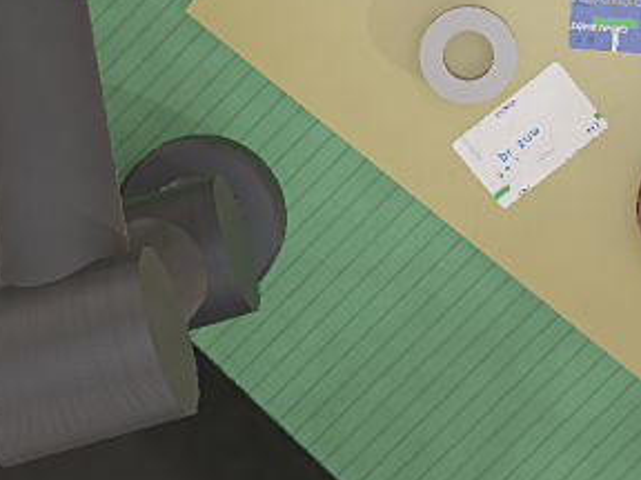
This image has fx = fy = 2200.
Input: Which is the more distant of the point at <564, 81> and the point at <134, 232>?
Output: The point at <564, 81> is the more distant one.
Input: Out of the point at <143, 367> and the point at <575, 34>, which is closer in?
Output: The point at <143, 367> is closest.
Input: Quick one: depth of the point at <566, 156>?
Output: Estimated at 139.2 cm.
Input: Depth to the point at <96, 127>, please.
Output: 106.8 cm, roughly.
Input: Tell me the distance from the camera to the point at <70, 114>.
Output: Around 105.9 cm.
